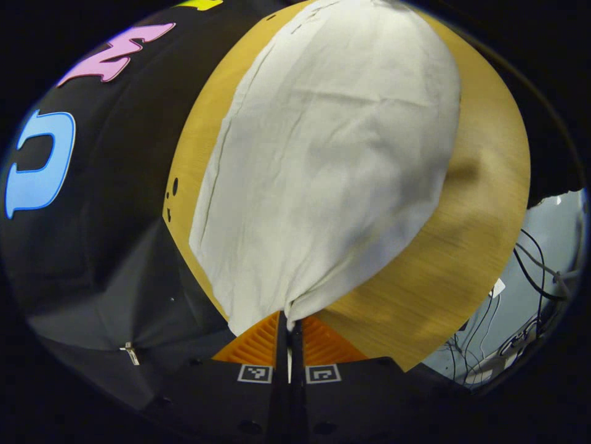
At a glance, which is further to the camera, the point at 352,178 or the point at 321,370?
the point at 352,178

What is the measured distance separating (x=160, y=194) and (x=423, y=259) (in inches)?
29.21

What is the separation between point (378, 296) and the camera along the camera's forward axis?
116 millimetres

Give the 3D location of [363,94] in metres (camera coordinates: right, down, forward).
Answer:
(0.051, -0.109, 0.112)

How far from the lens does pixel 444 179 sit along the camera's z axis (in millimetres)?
89

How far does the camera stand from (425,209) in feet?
0.32

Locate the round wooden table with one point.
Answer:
(482,203)

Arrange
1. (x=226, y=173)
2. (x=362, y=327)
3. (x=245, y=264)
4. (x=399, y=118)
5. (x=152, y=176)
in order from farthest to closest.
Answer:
(x=152, y=176)
(x=226, y=173)
(x=245, y=264)
(x=362, y=327)
(x=399, y=118)

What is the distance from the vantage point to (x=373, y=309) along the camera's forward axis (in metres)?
0.12

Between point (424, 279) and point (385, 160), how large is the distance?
84mm

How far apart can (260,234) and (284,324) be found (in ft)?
0.34

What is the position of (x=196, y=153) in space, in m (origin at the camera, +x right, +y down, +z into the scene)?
(-0.223, -0.176, 0.380)

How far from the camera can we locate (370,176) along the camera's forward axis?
4.36 inches

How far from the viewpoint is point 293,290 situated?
0.14 meters

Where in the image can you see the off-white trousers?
[322, 173]

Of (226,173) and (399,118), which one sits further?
(226,173)

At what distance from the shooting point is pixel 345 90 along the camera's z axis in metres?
0.12

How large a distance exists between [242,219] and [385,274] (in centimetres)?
16.5

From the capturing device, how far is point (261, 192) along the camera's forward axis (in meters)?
0.20
